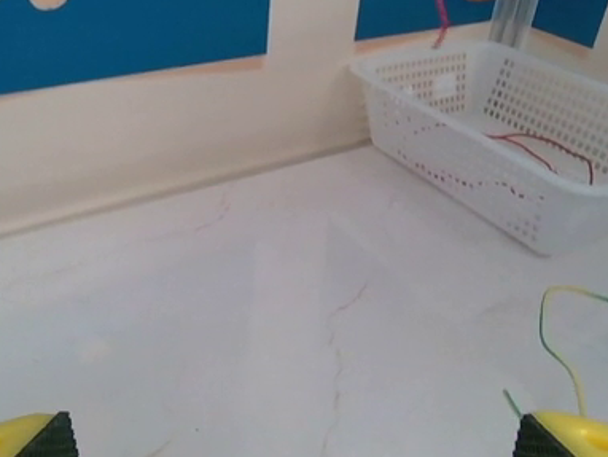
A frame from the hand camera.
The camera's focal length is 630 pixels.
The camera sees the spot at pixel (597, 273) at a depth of 61.6 cm.
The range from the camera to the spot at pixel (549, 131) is 81.0 cm.
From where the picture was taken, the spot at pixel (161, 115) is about 64.4 cm away.
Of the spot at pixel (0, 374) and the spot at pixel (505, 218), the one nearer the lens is the spot at pixel (0, 374).
